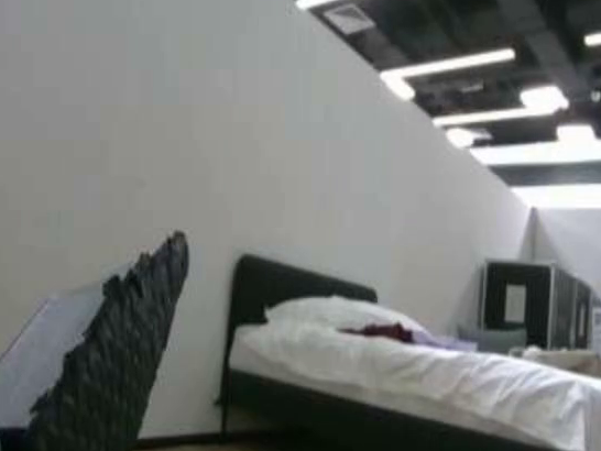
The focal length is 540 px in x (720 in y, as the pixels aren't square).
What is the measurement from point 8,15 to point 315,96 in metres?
1.800

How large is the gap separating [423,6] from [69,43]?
4.709 meters

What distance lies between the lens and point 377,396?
2340 millimetres

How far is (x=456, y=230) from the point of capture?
4.987 m

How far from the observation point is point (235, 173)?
10.158 ft

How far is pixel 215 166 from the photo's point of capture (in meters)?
2.994

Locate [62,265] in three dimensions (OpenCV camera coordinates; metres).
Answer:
(-1.003, 0.131, 2.419)

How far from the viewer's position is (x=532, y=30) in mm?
5944

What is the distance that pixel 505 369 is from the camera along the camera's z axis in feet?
6.506

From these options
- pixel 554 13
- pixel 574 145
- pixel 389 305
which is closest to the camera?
pixel 389 305

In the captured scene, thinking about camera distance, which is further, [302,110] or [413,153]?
[413,153]

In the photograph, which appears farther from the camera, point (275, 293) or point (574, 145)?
point (574, 145)

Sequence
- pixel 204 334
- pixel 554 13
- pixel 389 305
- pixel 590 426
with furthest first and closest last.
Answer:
pixel 554 13 → pixel 389 305 → pixel 204 334 → pixel 590 426

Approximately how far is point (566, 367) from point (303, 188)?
177.5cm

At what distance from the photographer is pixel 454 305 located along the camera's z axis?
4952mm

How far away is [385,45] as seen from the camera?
7066mm

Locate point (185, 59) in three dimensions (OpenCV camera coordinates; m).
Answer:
(-0.573, -0.637, 2.862)

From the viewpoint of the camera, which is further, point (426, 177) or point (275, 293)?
point (426, 177)

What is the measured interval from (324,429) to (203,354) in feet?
2.537

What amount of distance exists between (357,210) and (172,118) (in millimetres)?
1556

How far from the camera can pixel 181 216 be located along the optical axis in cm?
283.2

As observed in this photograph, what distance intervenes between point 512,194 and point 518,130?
6.932 ft

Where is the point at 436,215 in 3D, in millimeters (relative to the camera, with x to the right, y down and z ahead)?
(1242, -74, 4729)
